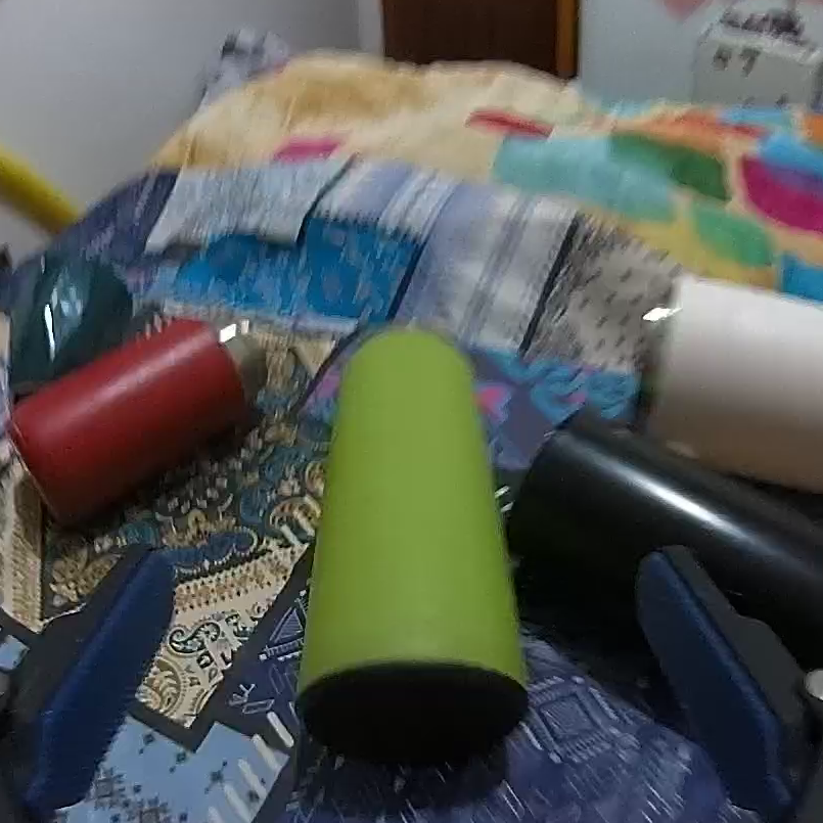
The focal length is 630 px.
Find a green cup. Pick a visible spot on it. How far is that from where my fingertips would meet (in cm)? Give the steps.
Where the fingertips would meet: pixel (408, 563), depth ≈ 12.9 cm
Green cup: pixel (412, 658), depth ≈ 14.1 cm
Ahead = object depth - fingertip depth = 14.1 - 12.9 = 1.2 cm
Right of the fingertips ≈ 0.1 cm
Down from the fingertips ≈ 2.8 cm
Straight-line distance = √(ahead² + right² + down²) = √(1.2² + 0.1² + 2.8²) = 3.0 cm
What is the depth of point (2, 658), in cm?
20.0
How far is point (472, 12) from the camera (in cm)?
235.8
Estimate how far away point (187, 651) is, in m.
0.210
